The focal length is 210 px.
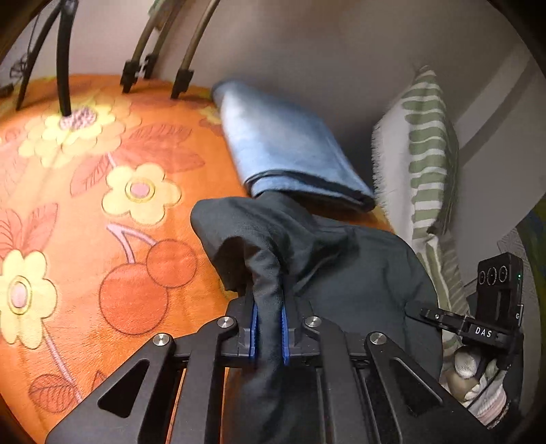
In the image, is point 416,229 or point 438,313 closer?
point 438,313

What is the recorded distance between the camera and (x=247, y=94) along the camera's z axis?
0.968 feet

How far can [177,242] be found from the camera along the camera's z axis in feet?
0.480

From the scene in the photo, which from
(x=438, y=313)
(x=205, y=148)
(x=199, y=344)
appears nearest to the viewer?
(x=199, y=344)

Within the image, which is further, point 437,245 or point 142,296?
point 437,245

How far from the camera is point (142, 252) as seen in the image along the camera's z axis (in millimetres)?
126

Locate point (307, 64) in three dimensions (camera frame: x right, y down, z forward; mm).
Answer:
(82, -345, 338)

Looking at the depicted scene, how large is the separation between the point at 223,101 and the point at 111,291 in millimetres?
279

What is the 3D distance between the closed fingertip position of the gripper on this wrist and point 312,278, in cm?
4.7

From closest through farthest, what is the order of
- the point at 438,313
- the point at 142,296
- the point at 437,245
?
1. the point at 142,296
2. the point at 438,313
3. the point at 437,245

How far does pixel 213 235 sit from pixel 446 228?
39.41 inches

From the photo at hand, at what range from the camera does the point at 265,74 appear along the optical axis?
1.129 ft

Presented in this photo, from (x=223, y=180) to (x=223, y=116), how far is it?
4.34 inches

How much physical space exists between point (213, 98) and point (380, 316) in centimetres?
39.3

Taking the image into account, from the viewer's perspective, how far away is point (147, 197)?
0.151 metres

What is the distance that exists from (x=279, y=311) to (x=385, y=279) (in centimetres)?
15.7

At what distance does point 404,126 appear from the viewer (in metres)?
0.415

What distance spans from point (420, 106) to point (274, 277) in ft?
1.994

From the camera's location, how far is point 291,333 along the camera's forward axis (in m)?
0.076

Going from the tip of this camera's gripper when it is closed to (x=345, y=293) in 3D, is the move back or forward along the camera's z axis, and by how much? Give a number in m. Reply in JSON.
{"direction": "forward", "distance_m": 0.039}

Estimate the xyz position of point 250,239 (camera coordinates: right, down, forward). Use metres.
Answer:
(-0.009, 0.006, 0.106)

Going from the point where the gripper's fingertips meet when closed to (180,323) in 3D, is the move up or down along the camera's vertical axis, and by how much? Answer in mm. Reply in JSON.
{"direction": "down", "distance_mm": 25}

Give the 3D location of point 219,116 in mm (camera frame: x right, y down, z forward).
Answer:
(-77, -170, 285)

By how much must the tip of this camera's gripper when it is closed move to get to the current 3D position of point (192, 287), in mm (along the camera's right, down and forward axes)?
(-52, 6, 3)

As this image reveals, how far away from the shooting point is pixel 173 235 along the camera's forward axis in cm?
14.7

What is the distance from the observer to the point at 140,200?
146mm

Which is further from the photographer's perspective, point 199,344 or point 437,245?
point 437,245
